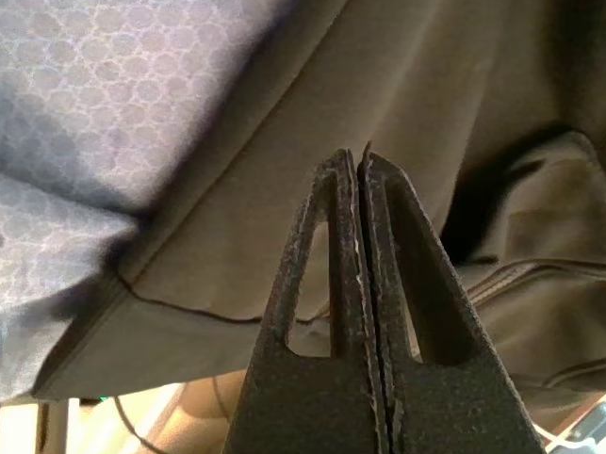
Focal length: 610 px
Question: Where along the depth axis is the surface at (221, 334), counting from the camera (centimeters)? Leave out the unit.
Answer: 23.6

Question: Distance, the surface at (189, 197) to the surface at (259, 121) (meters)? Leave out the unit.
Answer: 0.032

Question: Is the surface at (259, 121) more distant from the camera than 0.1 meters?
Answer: Yes

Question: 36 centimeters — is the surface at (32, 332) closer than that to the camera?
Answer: Yes

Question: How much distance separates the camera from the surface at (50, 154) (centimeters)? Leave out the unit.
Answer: 16.9

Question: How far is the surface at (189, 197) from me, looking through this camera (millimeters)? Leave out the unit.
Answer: 183

